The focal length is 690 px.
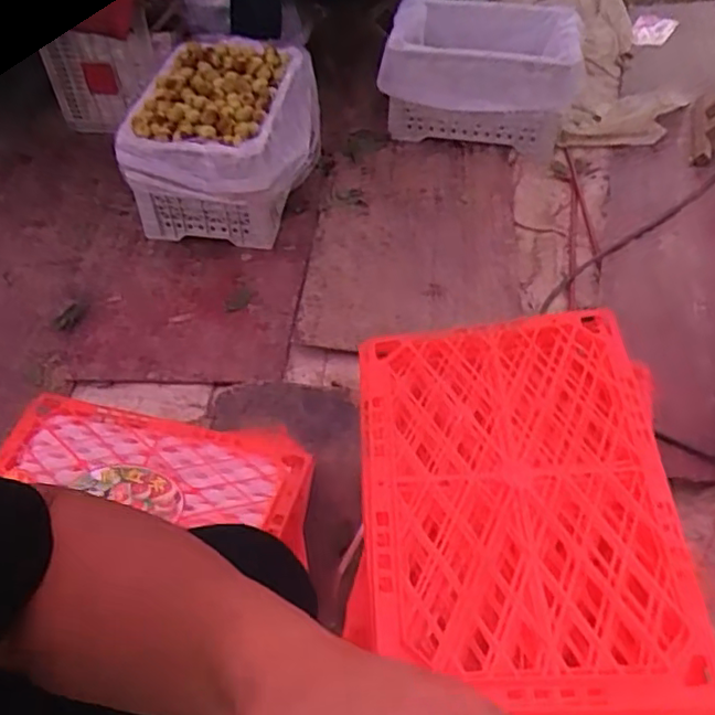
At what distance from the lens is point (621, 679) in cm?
56.2

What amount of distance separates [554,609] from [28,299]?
1.188 meters

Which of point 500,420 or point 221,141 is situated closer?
point 500,420

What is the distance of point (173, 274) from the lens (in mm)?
1472

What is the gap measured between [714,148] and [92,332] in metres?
1.349

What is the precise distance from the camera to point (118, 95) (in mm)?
1773

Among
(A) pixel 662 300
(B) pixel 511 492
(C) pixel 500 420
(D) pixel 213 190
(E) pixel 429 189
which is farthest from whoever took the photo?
(E) pixel 429 189

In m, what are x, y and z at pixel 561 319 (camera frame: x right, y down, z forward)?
(0.235, -0.044, 0.799)

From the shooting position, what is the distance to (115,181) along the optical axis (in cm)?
158.9

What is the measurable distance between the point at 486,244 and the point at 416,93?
52.4 cm

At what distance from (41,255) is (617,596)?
1.381 metres

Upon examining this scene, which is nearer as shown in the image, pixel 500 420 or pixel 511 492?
pixel 511 492

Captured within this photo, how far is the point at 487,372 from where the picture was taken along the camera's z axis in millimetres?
791

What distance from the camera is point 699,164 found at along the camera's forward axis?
1.478m

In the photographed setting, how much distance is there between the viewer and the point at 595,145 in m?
1.677

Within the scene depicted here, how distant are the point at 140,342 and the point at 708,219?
1.139 m

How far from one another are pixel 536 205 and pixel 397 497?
110.4 cm

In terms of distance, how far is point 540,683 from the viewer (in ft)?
1.870

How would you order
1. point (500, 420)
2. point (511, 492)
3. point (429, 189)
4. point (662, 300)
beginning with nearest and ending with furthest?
point (511, 492) < point (500, 420) < point (662, 300) < point (429, 189)

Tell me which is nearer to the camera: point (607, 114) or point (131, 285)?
point (131, 285)

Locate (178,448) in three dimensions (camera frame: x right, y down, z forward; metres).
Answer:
(-0.248, 0.126, 0.959)

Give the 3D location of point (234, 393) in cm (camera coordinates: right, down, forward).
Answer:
(-21.8, 6.3, 122.6)

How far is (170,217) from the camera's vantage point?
1.549 m
